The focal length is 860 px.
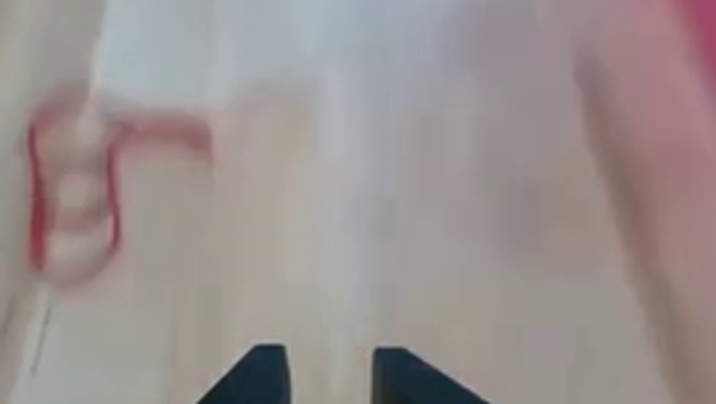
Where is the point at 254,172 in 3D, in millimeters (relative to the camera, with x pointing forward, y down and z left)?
(289, -10, 35)

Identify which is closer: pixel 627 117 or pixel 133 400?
pixel 133 400

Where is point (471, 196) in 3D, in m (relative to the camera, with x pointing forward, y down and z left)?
(0.278, -0.001, -0.035)

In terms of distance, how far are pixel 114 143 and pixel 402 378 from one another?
0.745 ft

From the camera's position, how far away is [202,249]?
26.7 centimetres

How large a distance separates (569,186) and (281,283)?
0.314 ft

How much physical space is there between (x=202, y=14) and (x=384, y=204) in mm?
129

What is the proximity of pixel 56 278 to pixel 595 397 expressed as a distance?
0.527 ft

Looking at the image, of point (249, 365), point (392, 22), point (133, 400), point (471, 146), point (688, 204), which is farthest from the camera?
point (392, 22)

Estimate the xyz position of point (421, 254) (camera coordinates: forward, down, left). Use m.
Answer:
(0.262, 0.016, -0.018)

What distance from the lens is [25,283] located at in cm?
26.0

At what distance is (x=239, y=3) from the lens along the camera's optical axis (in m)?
0.355

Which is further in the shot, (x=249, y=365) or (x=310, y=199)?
(x=310, y=199)

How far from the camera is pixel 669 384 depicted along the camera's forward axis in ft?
0.757

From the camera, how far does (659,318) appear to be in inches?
9.62

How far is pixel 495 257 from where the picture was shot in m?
0.261

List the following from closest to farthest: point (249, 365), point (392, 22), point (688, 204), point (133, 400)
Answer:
point (249, 365)
point (133, 400)
point (688, 204)
point (392, 22)

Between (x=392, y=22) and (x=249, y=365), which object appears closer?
(x=249, y=365)

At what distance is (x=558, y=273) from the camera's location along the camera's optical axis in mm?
256

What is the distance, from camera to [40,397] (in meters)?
0.233

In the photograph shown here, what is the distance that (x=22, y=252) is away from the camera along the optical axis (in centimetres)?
26.9

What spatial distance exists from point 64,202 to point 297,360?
103mm

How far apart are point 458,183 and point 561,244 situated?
3.8 centimetres
